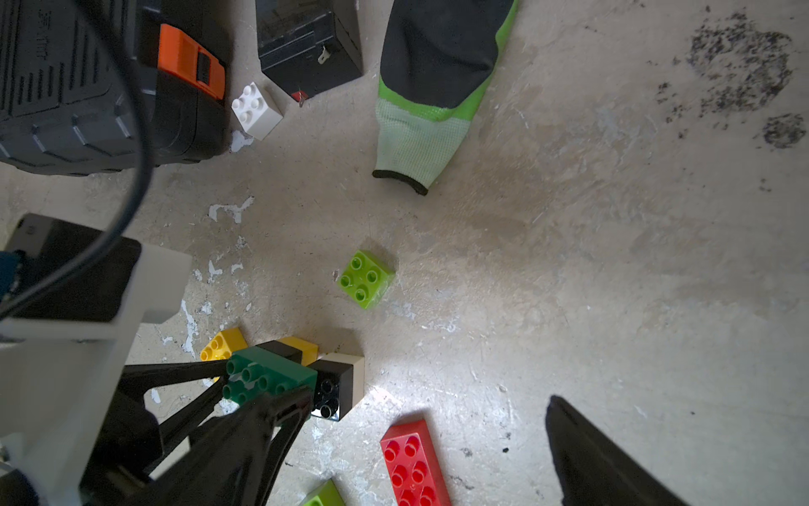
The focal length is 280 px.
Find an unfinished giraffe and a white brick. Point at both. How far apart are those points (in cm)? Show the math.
Unfinished giraffe: pixel (335, 386), depth ≈ 20.0 cm
White brick: pixel (255, 109), depth ≈ 25.6 cm
Difference in the image plane ≈ 22.4 cm
Depth difference = 25.6 − 20.0 = 5.6 cm
Straight-line distance = √(difference in the image plane² + depth difference²) = √(22.4² + 5.6²) = 23.1 cm
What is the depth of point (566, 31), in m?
0.200
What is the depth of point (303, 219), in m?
0.261
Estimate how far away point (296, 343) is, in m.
0.243
